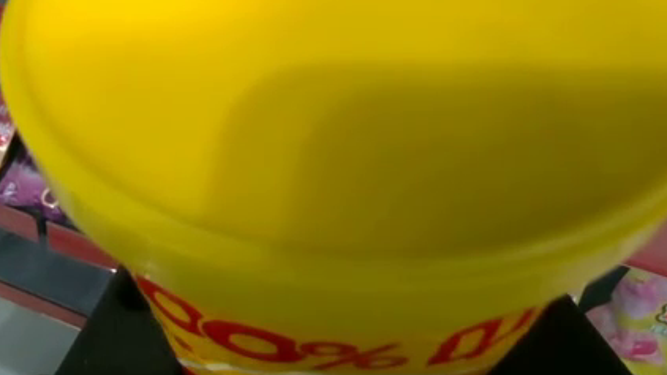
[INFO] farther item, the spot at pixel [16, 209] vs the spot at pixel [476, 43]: The spot at pixel [16, 209].
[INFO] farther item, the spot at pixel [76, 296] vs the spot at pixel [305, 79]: The spot at pixel [76, 296].
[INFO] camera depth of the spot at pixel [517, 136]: 2.0 inches.
